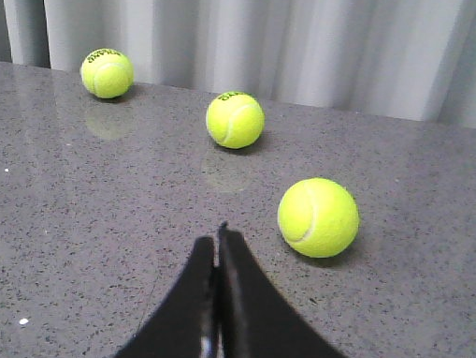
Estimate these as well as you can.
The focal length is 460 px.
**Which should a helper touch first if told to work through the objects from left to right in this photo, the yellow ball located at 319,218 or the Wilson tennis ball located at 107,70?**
the Wilson tennis ball

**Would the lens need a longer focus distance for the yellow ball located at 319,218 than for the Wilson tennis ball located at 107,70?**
no

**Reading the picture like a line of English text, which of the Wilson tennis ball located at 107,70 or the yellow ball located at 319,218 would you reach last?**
the yellow ball

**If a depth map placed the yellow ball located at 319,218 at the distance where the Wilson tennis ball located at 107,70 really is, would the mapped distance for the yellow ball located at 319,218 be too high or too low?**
too high

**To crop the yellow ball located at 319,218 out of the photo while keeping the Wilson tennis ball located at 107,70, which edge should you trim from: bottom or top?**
bottom

